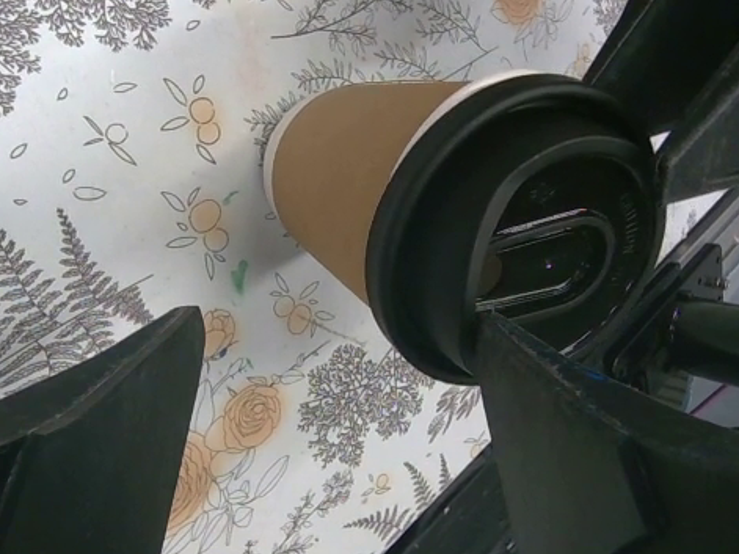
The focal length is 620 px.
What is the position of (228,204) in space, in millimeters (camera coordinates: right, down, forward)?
(-52, -26, 222)

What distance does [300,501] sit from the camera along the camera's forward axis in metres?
0.27

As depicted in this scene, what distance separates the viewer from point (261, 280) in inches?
9.35

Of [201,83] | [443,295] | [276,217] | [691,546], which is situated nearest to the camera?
[691,546]

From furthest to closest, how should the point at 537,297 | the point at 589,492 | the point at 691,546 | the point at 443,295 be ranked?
the point at 537,297 → the point at 443,295 → the point at 589,492 → the point at 691,546

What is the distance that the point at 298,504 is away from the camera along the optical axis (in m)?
0.27

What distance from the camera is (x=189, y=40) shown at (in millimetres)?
202

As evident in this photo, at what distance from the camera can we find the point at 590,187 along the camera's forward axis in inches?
5.97

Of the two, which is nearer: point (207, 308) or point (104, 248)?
point (104, 248)

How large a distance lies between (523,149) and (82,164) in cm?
13.3

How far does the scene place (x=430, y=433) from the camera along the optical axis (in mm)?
324

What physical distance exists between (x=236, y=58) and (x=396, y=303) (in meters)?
0.12

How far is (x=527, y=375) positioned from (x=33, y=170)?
152 millimetres

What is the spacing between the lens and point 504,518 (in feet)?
1.27

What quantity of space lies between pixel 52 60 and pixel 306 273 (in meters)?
0.12

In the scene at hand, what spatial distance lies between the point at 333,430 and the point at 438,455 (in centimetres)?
8.0

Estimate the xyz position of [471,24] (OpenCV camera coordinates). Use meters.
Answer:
(0.050, -0.123, 0.296)

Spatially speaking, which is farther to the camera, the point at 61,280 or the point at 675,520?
the point at 61,280

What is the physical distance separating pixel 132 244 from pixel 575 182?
5.45 inches

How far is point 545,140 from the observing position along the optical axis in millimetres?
137

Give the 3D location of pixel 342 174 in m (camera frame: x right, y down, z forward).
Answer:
(-0.008, -0.029, 0.171)

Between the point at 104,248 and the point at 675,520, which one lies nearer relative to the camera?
the point at 675,520

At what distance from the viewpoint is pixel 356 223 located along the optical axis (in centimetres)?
16.1
